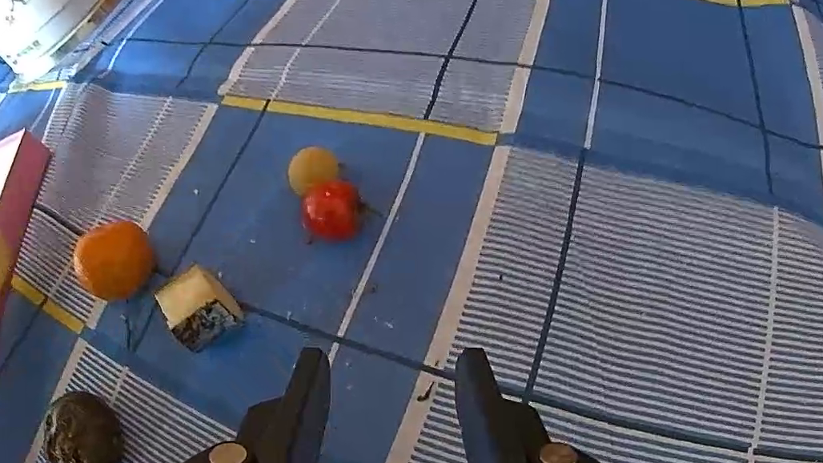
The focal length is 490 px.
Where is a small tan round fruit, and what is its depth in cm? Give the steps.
Pixel: (315, 164)
Edge pixels: (288, 180), (335, 155)
Size in the image = √((335 − 288)² + (180 − 155)²) = 53 px
True size ≈ 2.4 cm
Depth = focal length × true size ÷ size in the image = 490 × 2.4 ÷ 53 = 22.2 cm
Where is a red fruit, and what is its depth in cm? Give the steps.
Pixel: (332, 207)
Edge pixels: (302, 210), (361, 210)
Size in the image = 361 − 302 = 59 px
True size ≈ 2.5 cm
Depth = focal length × true size ÷ size in the image = 490 × 2.5 ÷ 59 = 20.8 cm
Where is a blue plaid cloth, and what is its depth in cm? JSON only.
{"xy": [724, 211], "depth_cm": 17.8}
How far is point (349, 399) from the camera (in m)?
0.180
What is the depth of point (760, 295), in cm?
15.8
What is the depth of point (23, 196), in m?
0.267
